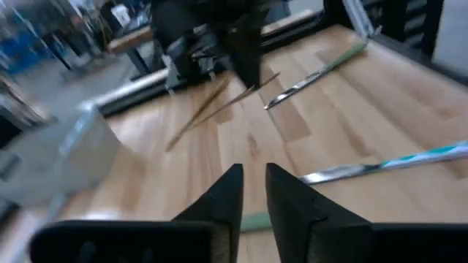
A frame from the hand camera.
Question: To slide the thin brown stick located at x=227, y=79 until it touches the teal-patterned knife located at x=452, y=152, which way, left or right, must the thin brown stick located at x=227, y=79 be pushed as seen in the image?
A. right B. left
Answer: A

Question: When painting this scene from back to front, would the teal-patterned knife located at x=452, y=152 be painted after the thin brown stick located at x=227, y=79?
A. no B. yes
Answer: B

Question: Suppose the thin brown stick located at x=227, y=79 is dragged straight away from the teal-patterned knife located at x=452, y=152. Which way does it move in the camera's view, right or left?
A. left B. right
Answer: A

